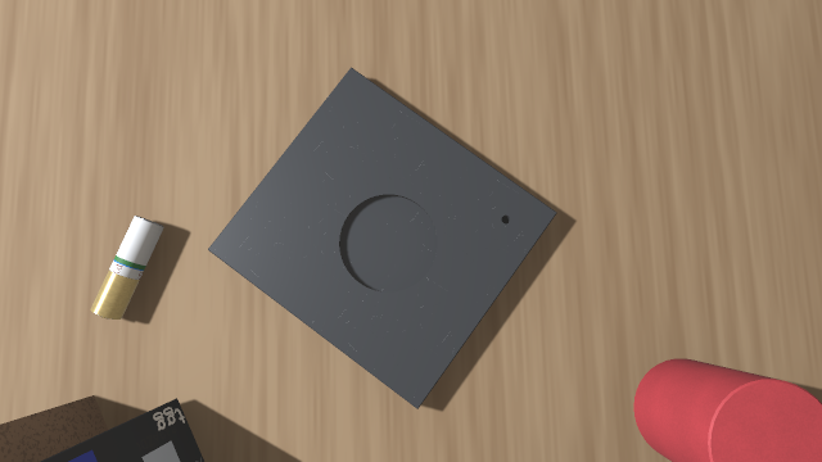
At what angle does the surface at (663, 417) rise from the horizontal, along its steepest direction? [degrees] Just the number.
90

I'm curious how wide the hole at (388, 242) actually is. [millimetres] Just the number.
48

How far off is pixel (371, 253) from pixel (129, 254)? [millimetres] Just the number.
117

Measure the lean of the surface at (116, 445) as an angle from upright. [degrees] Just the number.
18

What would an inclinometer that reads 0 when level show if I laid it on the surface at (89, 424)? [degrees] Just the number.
90

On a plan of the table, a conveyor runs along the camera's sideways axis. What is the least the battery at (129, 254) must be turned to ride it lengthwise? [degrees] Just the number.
68

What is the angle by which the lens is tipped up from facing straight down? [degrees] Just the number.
7

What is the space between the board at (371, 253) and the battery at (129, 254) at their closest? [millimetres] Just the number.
27

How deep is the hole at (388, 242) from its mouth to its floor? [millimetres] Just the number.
3

